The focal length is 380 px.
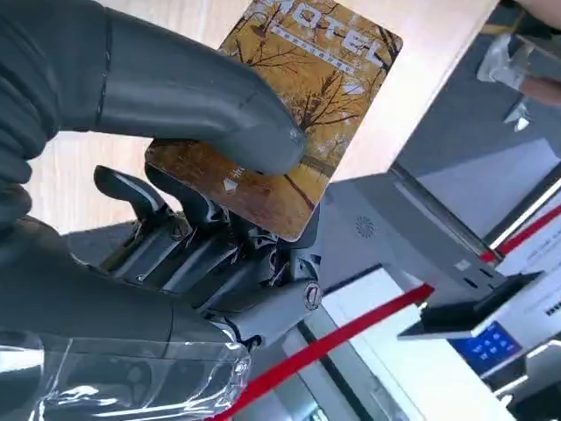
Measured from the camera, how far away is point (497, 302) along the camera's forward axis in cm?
117.5

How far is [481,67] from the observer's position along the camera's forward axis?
198.4cm

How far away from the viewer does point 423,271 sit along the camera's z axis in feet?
4.416

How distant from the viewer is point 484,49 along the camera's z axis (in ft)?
6.269

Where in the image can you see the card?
(308,97)
